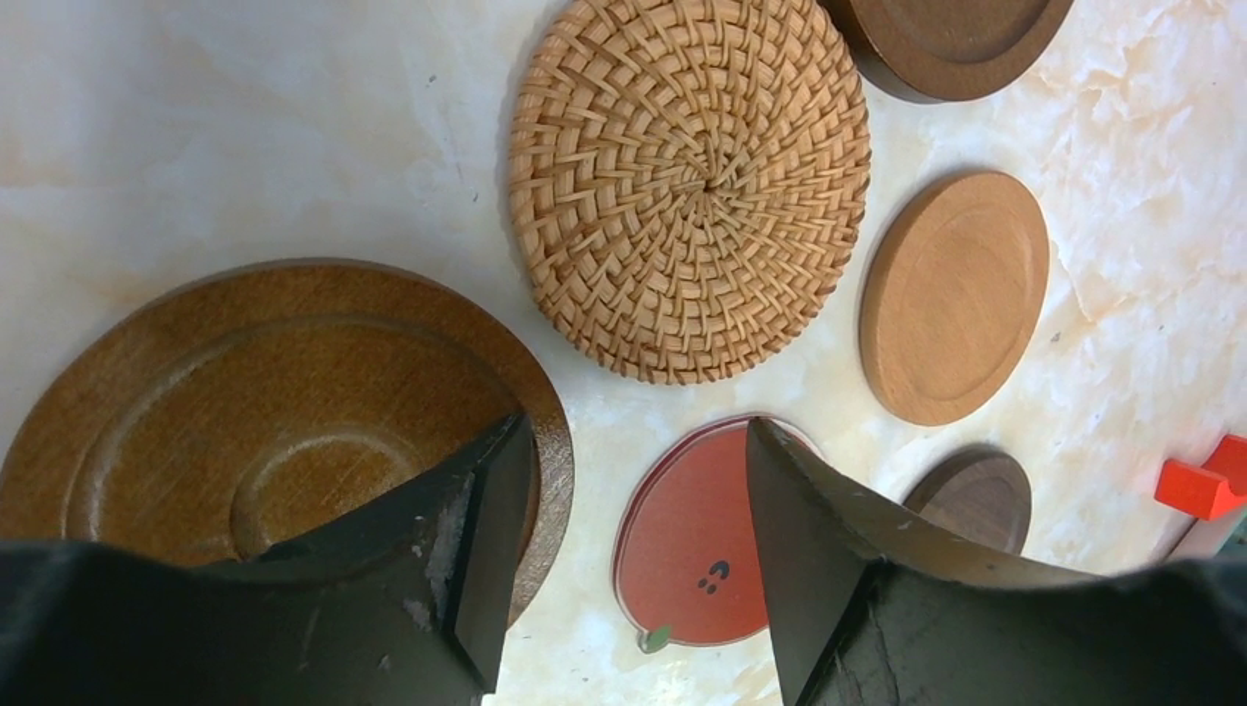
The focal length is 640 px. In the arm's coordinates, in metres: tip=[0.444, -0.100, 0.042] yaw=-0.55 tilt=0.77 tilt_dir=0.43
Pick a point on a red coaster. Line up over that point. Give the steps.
Red coaster: at (685, 550)
Spot straight below the gripper: (591, 406)
Error right in the image ≈ 0.031 m
Error up in the image ≈ -0.053 m
Image right, in the arm's axes = (cos(yaw), sin(yaw)) = (cos(-0.55), sin(-0.55)) = (0.853, -0.523)
Image up, in the arm's axes = (-sin(yaw), cos(yaw)) = (0.523, 0.853)
Move = error right * image right + error up * image up = 0.031 * (0.853, -0.523) + (-0.053) * (0.523, 0.853) = (-0.001, -0.061) m
New position = tip + move = (0.444, -0.100) + (-0.001, -0.061) = (0.443, -0.161) m
Length of the move = sqrt((-0.001)^2 + (-0.061)^2) = 0.061 m
Lined up before the move (within 0.02 m)? 0.061 >= 0.02, so no
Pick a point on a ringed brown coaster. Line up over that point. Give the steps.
Ringed brown coaster: at (690, 140)
Spot straight below the gripper: (591, 406)
Error right in the image ≈ 0.023 m
Error up in the image ≈ 0.067 m
Image right, in the arm's axes = (cos(yaw), sin(yaw)) = (cos(-0.55), sin(-0.55)) = (0.853, -0.523)
Image up, in the arm's axes = (-sin(yaw), cos(yaw)) = (0.523, 0.853)
Move = error right * image right + error up * image up = 0.023 * (0.853, -0.523) + 0.067 * (0.523, 0.853) = (0.055, 0.045) m
New position = tip + move = (0.444, -0.100) + (0.055, 0.045) = (0.499, -0.055) m
Length of the move = sqrt(0.055^2 + 0.045^2) = 0.071 m
Lined up before the move (within 0.02 m)? 0.071 >= 0.02, so no
